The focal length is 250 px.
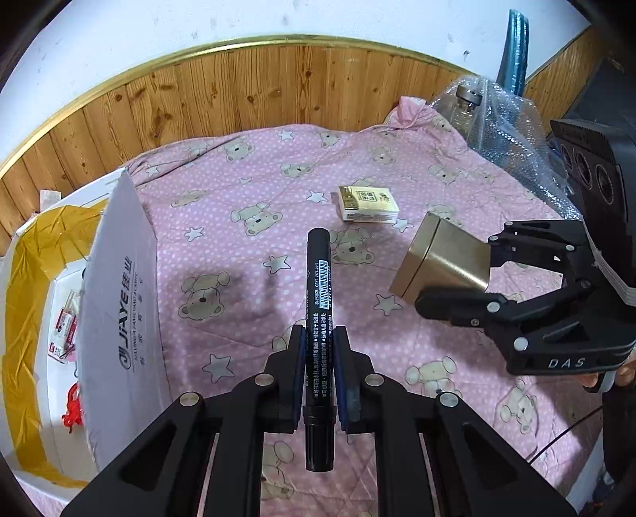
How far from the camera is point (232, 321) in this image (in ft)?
0.742

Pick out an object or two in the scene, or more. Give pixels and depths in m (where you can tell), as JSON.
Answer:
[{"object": "glass bottle", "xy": [465, 107]}, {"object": "pink quilt", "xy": [397, 166], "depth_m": 0.413}, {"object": "white cardboard box", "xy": [119, 302], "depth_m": 0.144}, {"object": "black marker", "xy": [318, 318], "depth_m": 0.120}]

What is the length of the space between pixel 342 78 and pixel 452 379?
1.759 ft

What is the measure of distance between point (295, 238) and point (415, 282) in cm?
18.6

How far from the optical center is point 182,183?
340 millimetres

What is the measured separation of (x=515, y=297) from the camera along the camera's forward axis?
25.4 centimetres

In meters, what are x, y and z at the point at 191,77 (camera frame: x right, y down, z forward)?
(-0.212, -0.320, 0.271)

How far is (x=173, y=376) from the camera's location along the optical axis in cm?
18.7

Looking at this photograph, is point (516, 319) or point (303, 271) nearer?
point (516, 319)

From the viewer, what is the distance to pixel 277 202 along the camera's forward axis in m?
0.332

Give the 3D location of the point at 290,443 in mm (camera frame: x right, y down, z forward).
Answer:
(-23, 143, 163)

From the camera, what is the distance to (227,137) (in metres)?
0.373

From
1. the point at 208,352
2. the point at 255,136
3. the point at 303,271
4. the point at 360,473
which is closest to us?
the point at 360,473

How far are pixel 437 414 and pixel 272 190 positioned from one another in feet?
1.136

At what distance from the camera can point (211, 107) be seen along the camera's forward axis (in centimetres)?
33.2

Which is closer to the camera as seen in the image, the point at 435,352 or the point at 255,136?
the point at 435,352

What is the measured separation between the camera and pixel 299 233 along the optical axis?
300 mm

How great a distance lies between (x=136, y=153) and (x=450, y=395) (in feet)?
1.728
